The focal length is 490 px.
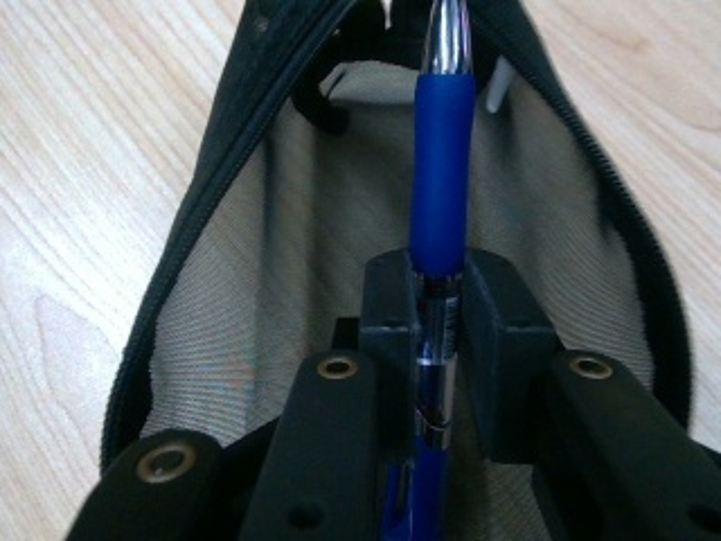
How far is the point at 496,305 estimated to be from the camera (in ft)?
0.263

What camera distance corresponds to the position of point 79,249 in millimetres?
167

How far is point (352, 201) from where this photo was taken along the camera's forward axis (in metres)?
0.167

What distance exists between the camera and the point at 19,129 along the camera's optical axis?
178mm

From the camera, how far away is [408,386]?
0.078m

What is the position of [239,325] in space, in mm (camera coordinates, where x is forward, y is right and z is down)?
(159, -38, 18)

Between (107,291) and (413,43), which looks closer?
(413,43)

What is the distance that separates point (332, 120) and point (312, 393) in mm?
124

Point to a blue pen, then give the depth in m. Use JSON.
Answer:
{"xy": [442, 170], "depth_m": 0.095}

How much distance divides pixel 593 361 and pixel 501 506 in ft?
0.301

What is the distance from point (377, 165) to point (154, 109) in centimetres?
8.2

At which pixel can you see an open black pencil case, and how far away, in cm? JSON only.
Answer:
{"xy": [248, 294], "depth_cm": 16.1}

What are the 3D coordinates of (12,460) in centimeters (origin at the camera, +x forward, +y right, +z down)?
(15.2, -10.4, 5.7)

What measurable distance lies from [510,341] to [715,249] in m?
0.131

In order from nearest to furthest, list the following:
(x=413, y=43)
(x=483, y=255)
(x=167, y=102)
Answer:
(x=483, y=255)
(x=413, y=43)
(x=167, y=102)

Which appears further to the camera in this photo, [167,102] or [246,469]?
[167,102]

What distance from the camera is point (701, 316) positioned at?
0.154 m

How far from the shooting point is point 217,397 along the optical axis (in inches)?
5.85

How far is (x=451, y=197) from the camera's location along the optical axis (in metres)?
0.096
